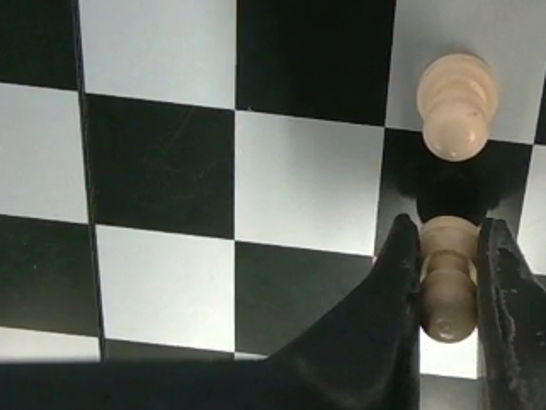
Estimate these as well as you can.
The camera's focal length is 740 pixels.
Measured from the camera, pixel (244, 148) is 6.4 in away.
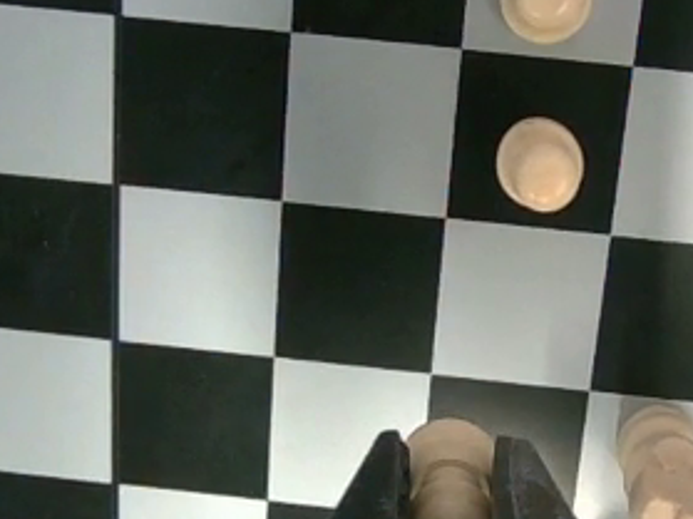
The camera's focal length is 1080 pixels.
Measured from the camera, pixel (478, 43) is 7.8 in away.
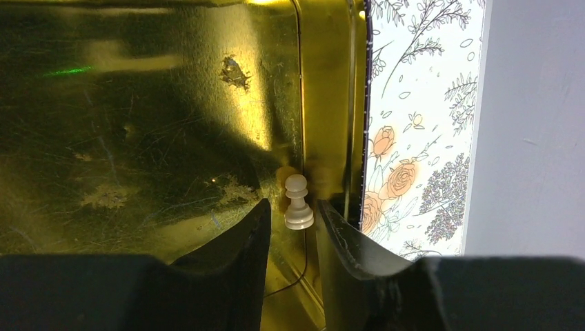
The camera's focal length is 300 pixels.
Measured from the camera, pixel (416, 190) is 8.9 in away.
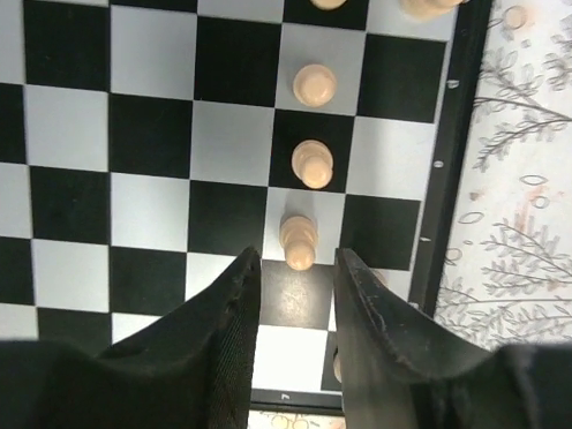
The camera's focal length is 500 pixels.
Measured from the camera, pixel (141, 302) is 8.6 in away.
